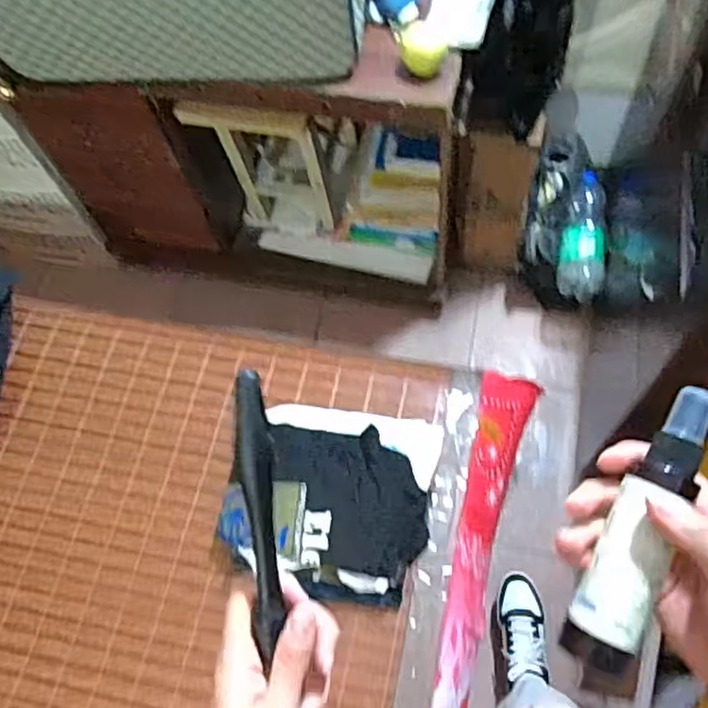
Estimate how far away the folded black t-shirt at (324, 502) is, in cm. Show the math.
Edge pixels: (219, 514), (428, 513)
Physical size ~ 32.2 cm
Size in pixels = sqrt((428 - 219)**2 + (514 - 513)**2) = 209 px
Focal length ~ 650 px
Distance from the camera = focal length * physical size / size in pixels = 650 * 32.2 / 209 = 100.1 cm
